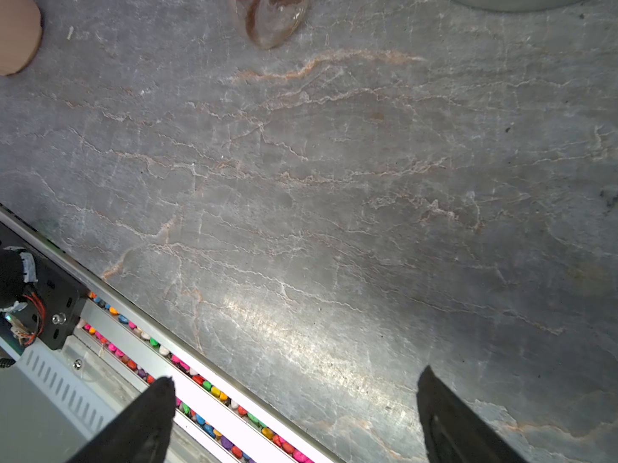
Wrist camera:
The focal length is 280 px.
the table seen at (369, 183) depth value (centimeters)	24.0
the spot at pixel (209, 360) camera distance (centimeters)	25.9
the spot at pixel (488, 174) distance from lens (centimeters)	21.9
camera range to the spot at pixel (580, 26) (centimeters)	21.5
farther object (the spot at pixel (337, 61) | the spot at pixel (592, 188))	spot at pixel (337, 61)
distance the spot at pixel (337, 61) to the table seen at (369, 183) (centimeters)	11.1
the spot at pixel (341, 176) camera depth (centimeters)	24.6
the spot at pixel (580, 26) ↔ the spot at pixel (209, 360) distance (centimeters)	38.5
